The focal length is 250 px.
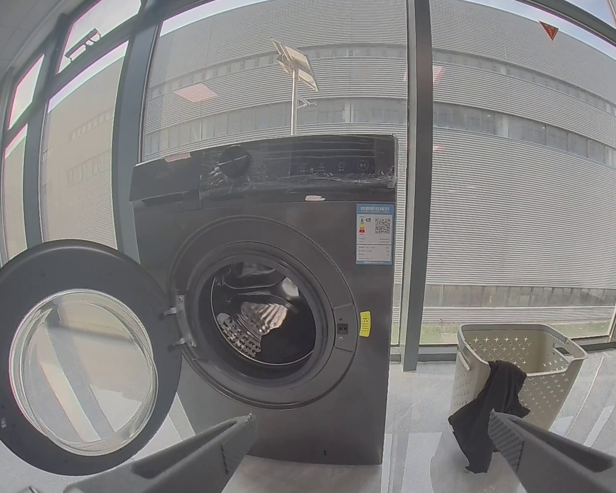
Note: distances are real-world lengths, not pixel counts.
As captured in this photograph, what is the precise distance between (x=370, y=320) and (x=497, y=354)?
1.968ft

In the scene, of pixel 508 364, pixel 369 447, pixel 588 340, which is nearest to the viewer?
pixel 508 364

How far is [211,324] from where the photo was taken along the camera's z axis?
1.992ft

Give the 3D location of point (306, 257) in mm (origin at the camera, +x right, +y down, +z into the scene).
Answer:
(-3, 20, 481)

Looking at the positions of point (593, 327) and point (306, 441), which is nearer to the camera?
point (306, 441)

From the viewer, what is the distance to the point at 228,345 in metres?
0.624

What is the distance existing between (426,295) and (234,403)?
3.004ft

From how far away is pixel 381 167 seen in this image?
415 mm

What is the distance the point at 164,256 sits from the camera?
1.818 feet

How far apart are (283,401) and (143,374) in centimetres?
32.2

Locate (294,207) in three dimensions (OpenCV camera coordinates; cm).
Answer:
(-2.5, -7.1, 46.4)

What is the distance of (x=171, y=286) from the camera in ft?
1.858

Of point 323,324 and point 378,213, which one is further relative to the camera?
point 323,324

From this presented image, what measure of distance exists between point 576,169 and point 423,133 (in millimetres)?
887

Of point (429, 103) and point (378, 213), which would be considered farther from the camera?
point (429, 103)

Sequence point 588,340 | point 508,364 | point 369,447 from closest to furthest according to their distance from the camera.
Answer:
point 508,364
point 369,447
point 588,340

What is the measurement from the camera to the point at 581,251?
815mm

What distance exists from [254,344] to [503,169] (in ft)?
4.030

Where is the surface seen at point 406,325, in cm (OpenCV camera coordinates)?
(41.3, 33.1, 95.6)

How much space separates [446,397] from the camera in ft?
2.467

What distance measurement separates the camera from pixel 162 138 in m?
1.277

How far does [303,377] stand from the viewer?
518 mm

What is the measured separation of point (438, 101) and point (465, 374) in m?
1.095
